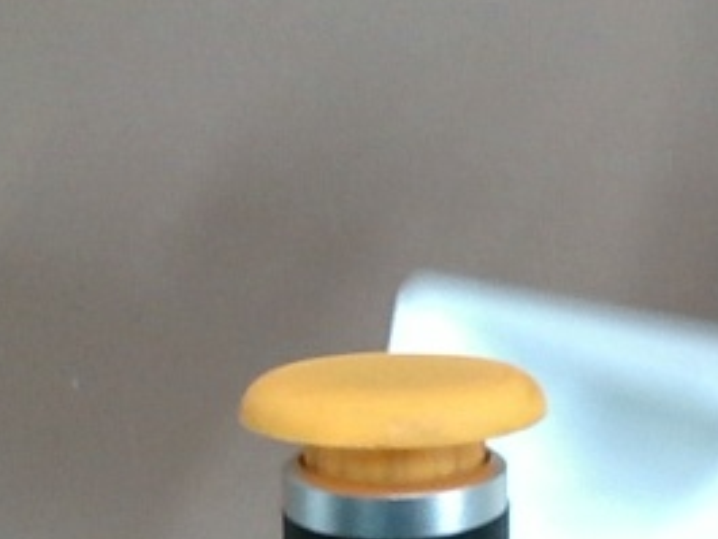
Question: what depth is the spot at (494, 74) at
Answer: Depth: 40.5 cm.

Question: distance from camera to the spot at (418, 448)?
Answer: The spot at (418, 448) sits about 12.7 cm away.

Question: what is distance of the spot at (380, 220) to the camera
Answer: 42.1 cm or so.

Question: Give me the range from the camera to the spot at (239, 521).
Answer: I'd estimate 44.9 cm.

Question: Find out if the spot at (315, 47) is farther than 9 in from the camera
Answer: Yes

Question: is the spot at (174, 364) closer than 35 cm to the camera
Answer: No

